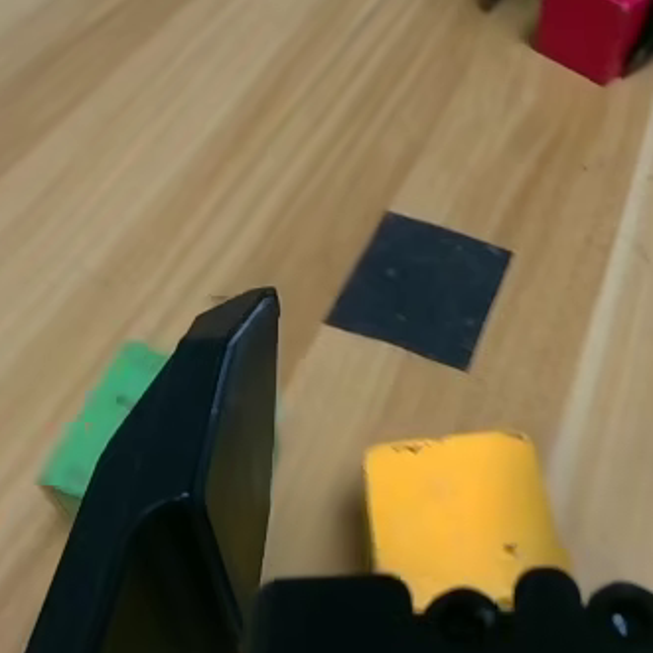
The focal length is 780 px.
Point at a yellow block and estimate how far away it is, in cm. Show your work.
Location: (458, 511)
Opposite edges: (367, 531), (550, 513)
Size in the image = √((550 - 367)² + (531 - 513)²) = 184 px
Real size ≈ 4.1 cm
Depth = focal length · real size / size in the image = 780 · 4.1 / 184 = 17.4 cm
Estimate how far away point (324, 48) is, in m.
0.347
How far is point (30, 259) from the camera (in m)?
0.259
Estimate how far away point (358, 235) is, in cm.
27.5
